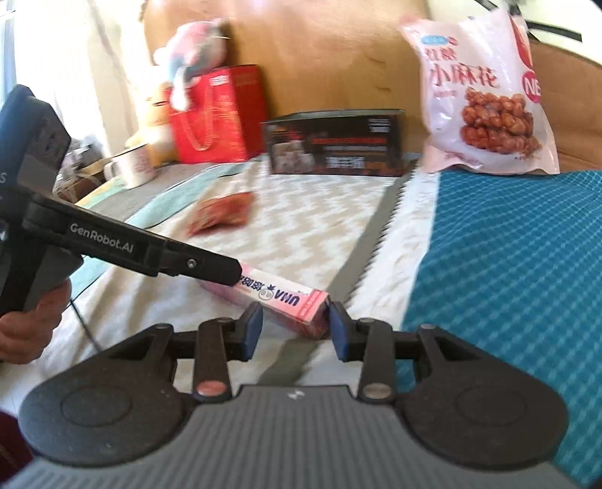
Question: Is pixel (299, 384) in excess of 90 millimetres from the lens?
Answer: Yep.

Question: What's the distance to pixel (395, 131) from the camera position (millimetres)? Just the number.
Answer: 334

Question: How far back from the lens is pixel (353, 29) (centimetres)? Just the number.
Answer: 39.1

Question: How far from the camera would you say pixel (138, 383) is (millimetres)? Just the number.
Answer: 52

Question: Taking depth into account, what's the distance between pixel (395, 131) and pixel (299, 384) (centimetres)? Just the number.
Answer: 32.5

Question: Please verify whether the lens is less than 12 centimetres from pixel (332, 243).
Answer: Nope.

